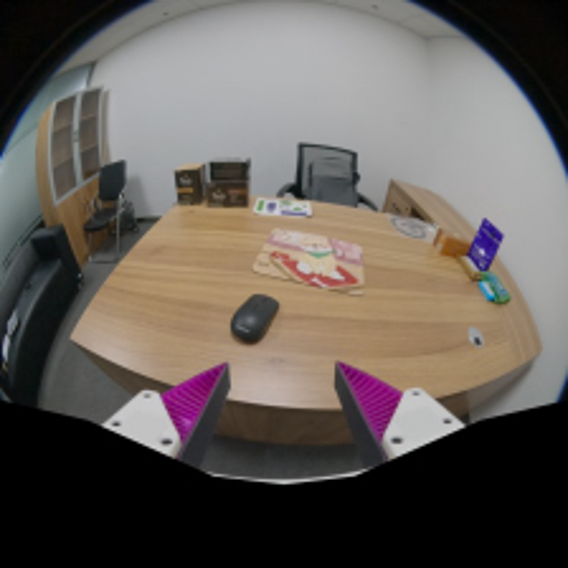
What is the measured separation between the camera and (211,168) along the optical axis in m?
0.64

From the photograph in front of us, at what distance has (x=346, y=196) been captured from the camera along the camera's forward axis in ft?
4.24

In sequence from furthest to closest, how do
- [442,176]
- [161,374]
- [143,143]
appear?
[143,143]
[442,176]
[161,374]

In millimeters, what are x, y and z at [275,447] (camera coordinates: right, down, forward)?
(-41, 747, 800)

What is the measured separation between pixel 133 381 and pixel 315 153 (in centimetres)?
155.5

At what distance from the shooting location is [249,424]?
0.48 metres

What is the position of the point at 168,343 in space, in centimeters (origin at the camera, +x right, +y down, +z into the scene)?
(-20.1, 10.5, 33.9)

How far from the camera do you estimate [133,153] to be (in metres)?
1.55

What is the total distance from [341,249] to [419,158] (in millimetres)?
1721

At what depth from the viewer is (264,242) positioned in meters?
0.58

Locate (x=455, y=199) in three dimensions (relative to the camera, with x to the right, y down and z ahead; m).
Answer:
(1.300, -0.638, 1.208)

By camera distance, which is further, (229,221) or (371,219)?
(371,219)

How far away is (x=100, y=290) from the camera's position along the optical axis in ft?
1.32

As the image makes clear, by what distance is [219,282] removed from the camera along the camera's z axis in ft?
1.51

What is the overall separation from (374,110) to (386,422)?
2022 mm

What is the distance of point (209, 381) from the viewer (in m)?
0.13

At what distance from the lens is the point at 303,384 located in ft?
1.03

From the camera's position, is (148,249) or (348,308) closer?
(348,308)

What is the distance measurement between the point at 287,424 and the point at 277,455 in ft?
1.89

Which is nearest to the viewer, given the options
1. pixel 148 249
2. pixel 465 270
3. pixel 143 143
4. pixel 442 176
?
pixel 148 249

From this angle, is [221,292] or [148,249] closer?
[221,292]

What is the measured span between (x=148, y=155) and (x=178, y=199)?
5.247 ft

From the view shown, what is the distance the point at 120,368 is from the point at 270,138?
1.85 metres
